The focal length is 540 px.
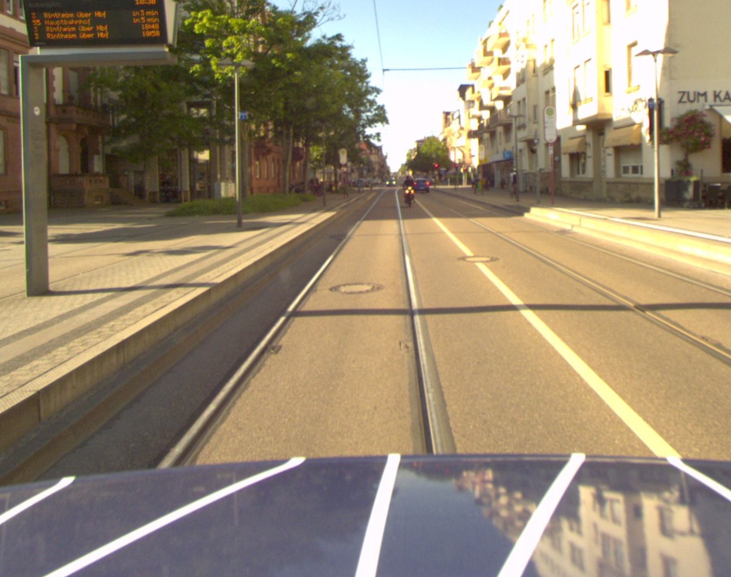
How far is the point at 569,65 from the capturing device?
3062cm

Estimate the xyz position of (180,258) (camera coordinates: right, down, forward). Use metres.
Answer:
(-3.38, -0.59, 10.29)

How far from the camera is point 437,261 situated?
418 inches

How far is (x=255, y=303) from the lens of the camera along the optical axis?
7615 mm

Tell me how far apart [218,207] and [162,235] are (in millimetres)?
7437

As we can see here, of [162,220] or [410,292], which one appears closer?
[410,292]

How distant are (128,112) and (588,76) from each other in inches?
1006

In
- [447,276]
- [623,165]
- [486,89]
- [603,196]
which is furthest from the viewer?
[486,89]

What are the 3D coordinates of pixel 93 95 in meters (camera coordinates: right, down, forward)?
(-16.40, -11.63, 32.19)

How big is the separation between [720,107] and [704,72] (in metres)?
1.47

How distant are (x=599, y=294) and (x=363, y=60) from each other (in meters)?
55.0

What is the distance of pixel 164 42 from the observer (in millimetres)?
6025

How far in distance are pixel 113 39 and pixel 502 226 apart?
13289 mm

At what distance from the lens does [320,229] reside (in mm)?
15216

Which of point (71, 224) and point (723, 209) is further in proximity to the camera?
point (71, 224)

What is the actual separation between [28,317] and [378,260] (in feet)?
20.4

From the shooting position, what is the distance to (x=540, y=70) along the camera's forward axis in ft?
121

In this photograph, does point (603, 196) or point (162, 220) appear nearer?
point (162, 220)

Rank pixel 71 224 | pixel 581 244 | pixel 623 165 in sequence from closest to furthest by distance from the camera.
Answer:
pixel 581 244, pixel 71 224, pixel 623 165

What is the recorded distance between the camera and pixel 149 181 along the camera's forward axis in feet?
110

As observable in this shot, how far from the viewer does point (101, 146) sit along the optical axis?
111ft

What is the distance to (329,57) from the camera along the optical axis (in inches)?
797

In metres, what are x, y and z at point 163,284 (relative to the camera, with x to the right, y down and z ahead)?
(-2.73, -0.10, 7.69)
